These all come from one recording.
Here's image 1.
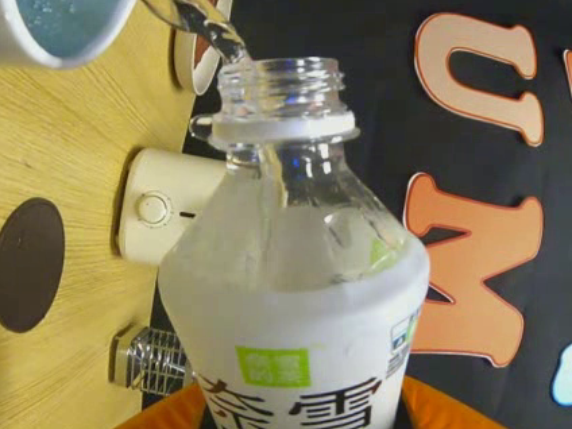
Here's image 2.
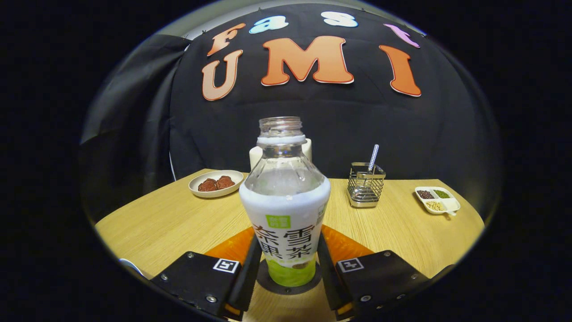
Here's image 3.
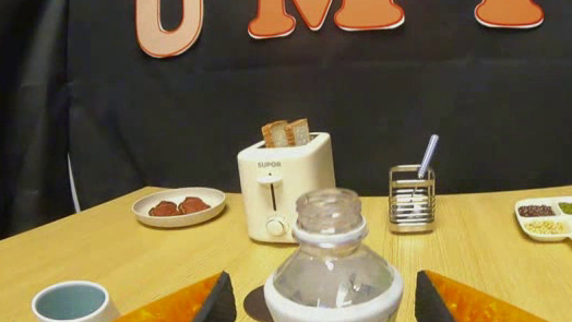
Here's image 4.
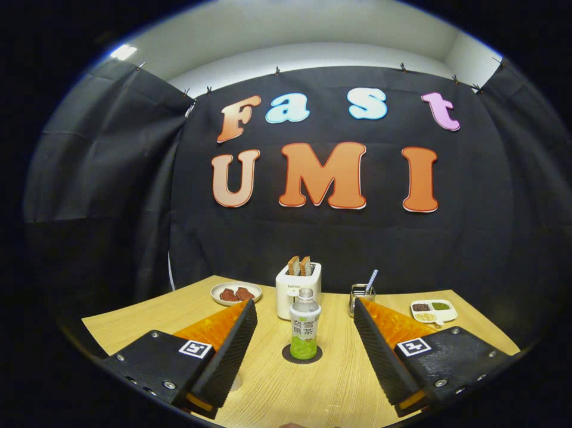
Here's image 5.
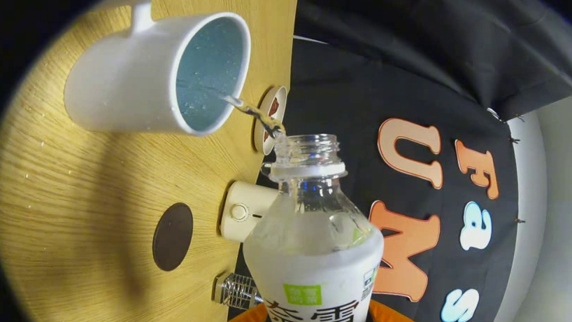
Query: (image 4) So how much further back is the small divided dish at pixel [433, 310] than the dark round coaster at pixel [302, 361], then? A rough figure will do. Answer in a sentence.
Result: The camera's distance to the small divided dish at pixel [433, 310] is greater than its distance to the dark round coaster at pixel [302, 361] by 124 millimetres.
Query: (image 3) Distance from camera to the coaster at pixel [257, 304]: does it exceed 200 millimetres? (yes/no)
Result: Yes
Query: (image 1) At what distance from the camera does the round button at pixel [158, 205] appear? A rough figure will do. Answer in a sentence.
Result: Seen from the camera, the round button at pixel [158, 205] lies at a depth of 392 millimetres.
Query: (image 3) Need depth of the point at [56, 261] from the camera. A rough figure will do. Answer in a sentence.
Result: From the look of it, the point at [56, 261] is 456 millimetres from the camera.
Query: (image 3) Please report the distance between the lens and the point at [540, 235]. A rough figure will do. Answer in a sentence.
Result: The estimated depth of the point at [540, 235] from the camera is 379 millimetres.
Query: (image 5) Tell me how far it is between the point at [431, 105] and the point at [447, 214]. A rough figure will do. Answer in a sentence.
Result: The Euclidean distance from the point at [431, 105] to the point at [447, 214] measures 561 millimetres.
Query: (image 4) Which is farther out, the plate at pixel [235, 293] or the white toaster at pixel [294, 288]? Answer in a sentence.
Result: Out of the plate at pixel [235, 293] and the white toaster at pixel [294, 288], the one further from the camera is the plate.
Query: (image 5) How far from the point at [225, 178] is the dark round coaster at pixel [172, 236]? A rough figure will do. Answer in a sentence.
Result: The straight-line distance between the dark round coaster at pixel [172, 236] and the point at [225, 178] is 182 millimetres.
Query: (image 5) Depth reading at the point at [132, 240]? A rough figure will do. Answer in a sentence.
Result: In camera coordinates, the point at [132, 240] has a depth of 169 millimetres.
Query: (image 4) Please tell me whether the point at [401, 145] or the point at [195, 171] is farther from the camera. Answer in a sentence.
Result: Looking at the point at [401, 145] and the point at [195, 171], the one further back is the point at [195, 171].
